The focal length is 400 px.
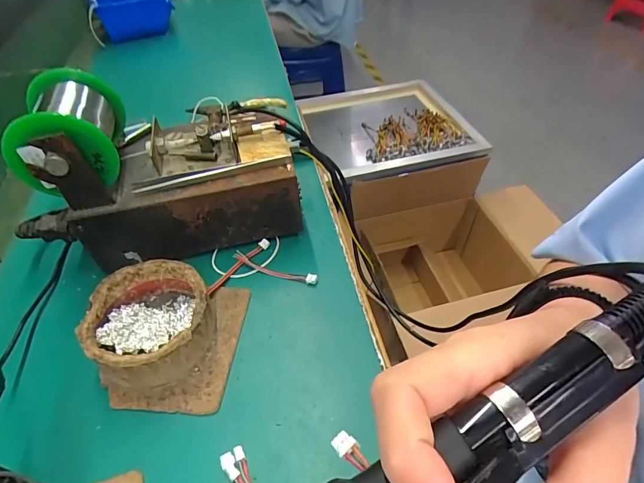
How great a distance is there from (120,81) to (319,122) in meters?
0.55

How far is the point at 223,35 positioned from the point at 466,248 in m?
0.92

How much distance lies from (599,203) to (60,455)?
0.39 metres

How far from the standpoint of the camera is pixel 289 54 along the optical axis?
3.950 feet

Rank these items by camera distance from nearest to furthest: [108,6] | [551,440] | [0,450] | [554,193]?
[551,440] → [0,450] → [108,6] → [554,193]

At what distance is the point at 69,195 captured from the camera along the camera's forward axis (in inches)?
11.56

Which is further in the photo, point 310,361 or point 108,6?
point 108,6

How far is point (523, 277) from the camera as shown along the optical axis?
1.31 m

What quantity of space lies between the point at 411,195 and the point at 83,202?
36.15 inches

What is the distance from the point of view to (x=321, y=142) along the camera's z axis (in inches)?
46.22

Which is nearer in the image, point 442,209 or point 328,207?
point 328,207

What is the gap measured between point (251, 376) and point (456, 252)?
113.9cm

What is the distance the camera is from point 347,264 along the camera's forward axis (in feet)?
1.14

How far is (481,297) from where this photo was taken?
0.93 m

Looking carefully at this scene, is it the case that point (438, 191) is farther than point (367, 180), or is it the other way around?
point (438, 191)

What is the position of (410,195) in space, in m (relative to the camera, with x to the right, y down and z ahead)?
(0.245, -0.126, 1.104)

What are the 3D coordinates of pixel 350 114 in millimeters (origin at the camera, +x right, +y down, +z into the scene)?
(86, -386, 1218)

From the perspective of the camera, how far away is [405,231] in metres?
1.22

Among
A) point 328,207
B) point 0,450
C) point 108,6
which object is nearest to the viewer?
point 0,450

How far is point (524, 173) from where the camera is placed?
1195 millimetres

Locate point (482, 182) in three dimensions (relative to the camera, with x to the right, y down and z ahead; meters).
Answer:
(0.455, -0.166, 1.134)

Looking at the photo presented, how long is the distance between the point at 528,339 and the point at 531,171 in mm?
1233

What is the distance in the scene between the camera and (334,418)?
258 millimetres
